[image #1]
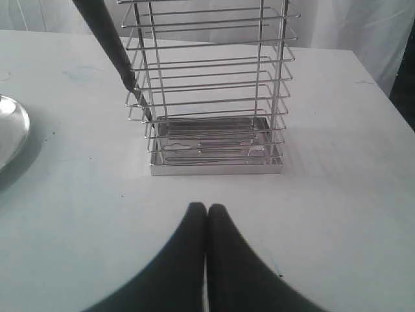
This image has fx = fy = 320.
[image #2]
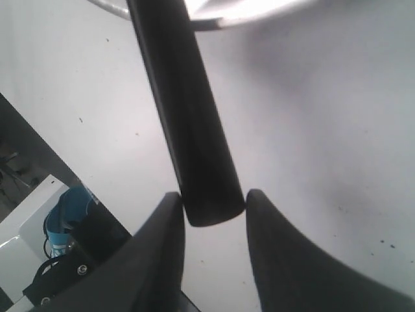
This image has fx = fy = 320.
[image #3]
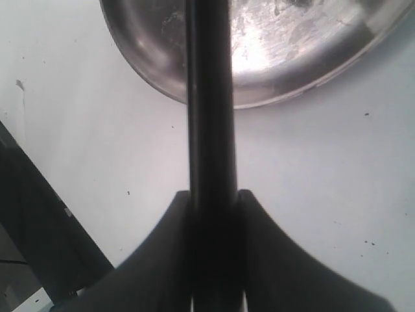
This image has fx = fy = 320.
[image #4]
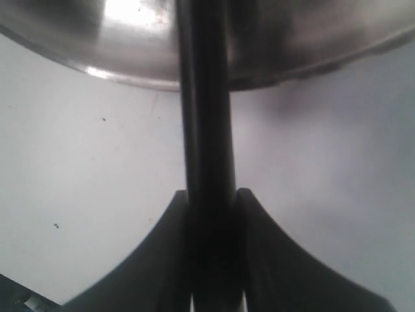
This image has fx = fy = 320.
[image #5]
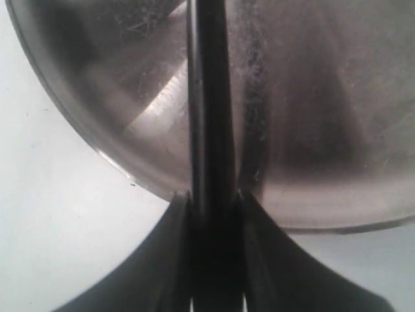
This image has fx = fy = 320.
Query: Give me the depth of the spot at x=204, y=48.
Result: Roughly 0.102 m
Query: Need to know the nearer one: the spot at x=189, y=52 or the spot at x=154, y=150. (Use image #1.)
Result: The spot at x=154, y=150
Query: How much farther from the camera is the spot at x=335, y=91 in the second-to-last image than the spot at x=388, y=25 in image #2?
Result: 0.023 m
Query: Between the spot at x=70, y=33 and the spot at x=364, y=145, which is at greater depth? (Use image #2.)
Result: The spot at x=70, y=33
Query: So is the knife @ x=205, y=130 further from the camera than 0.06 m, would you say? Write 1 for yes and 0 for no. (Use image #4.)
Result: 1
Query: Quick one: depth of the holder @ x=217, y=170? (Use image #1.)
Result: Roughly 0.366 m
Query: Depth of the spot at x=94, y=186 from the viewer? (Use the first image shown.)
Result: Roughly 0.351 m
